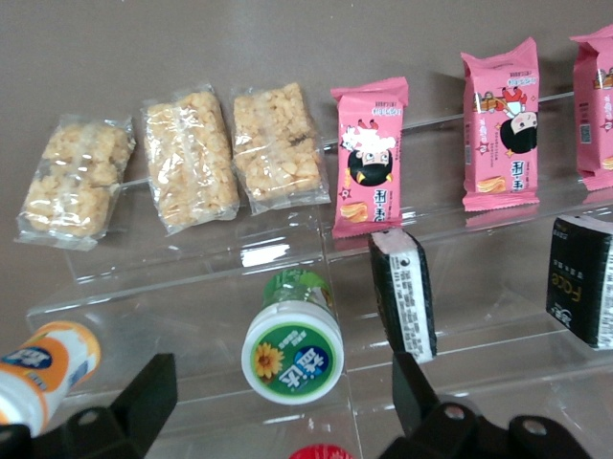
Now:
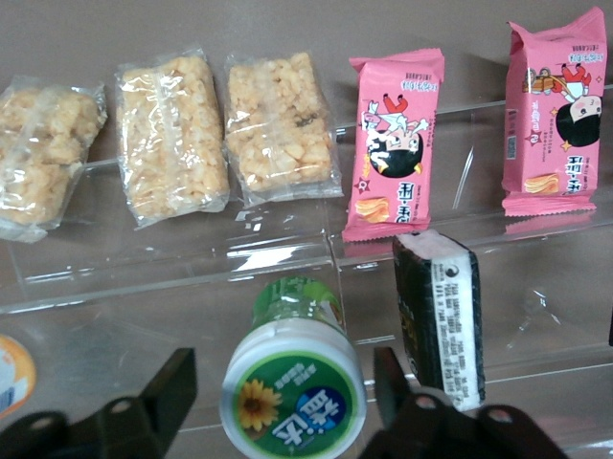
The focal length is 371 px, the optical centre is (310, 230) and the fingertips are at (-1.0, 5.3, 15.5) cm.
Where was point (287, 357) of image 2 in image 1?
[285, 327]
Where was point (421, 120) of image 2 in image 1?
[390, 139]
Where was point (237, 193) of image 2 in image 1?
[245, 202]
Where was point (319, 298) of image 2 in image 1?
[312, 285]
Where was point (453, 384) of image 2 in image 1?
[411, 344]
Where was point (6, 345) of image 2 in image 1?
[78, 330]
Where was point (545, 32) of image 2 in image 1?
[492, 59]
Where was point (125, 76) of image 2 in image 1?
[150, 111]
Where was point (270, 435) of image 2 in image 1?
[277, 380]
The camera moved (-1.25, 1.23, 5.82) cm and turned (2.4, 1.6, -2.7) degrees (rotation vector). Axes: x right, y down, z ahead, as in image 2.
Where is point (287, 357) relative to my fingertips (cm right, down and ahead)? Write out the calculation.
Match in image 1: (285, 327)
Lens distortion: small
Corrected for the turn = (285, 327) rotated by (-2.4, -1.6, 2.7) degrees = (269, 342)
Disparity in x = 269 - 287 = -18 px
Pixels from centre = 269 - 310 = -41 px
Depth = (focal length × move right - pixels from centre × move ahead) / disparity = (371 × (-1.25) - (-41) × 5.82) / (-18) = (-463.75 - (-238.62)) / (-18) = -225.13 / (-18) = 12.5 cm
Right of the camera = (x - centre x) × depth / focal length = (287 - 310) × 12.5 / 371 = -0.8 cm
Down from the camera = (y - centre y) × depth / focal length = (357 - 230) × 12.5 / 371 = 4.3 cm
From the fingertips = (right, down, depth) - fingertips = (-0.8, 4.3, 12.5) - (-1.0, 5.3, 15.5) = (0.2, -1.0, -3.0) cm
If I closed now, would that point be between the fingertips? maybe
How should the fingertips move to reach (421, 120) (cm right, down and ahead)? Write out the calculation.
Match in image 1: (390, 139)
Lens distortion: small
Corrected for the turn = (390, 139) rotated by (-2.4, -1.6, 2.7) degrees = (382, 159)
Disparity in x = 382 - 421 = -39 px
Pixels from centre = 382 - 310 = 72 px
Depth = (focal length × move right - pixels from centre × move ahead) / disparity = (371 × (-1.25) - 72 × 5.82) / (-39) = (-463.75 - 419.04) / (-39) = -882.79 / (-39) = 22.6 cm
Right of the camera = (x - centre x) × depth / focal length = (421 - 310) × 22.6 / 371 = 6.8 cm
Down from the camera = (y - centre y) × depth / focal length = (120 - 230) × 22.6 / 371 = -6.7 cm
From the fingertips = (right, down, depth) - fingertips = (6.8, -6.7, 22.6) - (-1.0, 5.3, 15.5) = (7.8, -12.0, 7.1) cm
If I closed now, would that point be between the fingertips? no
